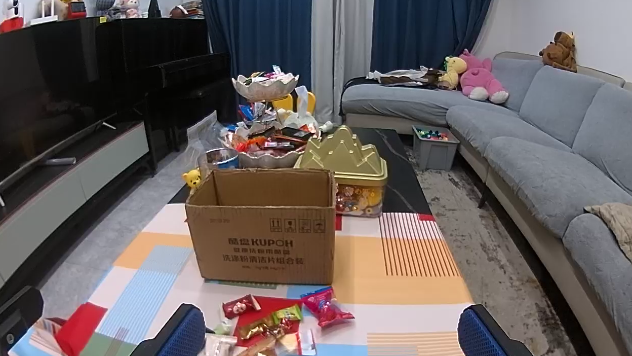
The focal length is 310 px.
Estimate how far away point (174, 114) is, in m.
2.072
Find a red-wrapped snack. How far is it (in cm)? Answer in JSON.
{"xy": [320, 302], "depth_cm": 44.7}
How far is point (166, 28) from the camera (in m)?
1.865
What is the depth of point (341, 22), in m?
2.415
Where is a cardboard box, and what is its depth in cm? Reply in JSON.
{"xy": [261, 226], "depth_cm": 45.0}
